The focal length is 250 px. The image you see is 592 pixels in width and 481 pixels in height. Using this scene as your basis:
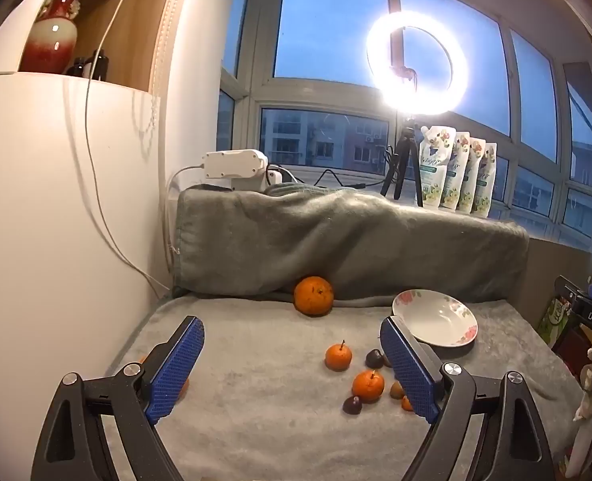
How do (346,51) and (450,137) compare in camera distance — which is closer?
(450,137)

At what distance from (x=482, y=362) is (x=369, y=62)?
628 mm

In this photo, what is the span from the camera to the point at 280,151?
112.2 centimetres

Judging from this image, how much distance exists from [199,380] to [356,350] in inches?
9.26

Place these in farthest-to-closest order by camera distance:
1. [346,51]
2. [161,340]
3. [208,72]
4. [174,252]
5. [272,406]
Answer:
[346,51] > [208,72] > [174,252] > [161,340] > [272,406]

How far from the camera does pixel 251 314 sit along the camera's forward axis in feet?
1.36

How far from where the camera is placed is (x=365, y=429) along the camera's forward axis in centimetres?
21.2

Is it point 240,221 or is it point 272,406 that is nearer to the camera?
point 272,406

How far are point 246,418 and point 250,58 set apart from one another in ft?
4.21

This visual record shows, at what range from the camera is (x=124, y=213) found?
0.31 metres

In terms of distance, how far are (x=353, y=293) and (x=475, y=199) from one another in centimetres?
49.8

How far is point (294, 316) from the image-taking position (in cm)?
41.7

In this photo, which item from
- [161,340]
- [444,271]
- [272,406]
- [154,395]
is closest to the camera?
[154,395]

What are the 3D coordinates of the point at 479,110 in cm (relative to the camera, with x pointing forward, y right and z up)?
(99.5, 108.1, 78.3)

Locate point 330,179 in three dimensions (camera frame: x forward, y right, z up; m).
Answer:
(1.096, 0.159, 0.278)

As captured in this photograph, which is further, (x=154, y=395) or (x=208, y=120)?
(x=208, y=120)

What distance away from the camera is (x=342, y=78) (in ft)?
3.23

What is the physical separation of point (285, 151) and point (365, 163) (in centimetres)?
39.2

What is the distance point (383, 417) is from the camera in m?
0.23

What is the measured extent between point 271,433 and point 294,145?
1120 millimetres

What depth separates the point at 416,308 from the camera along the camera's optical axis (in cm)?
43.5

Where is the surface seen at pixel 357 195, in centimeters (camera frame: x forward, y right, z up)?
(44.0, 11.3, 8.4)

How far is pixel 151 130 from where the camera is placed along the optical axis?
34.6 centimetres
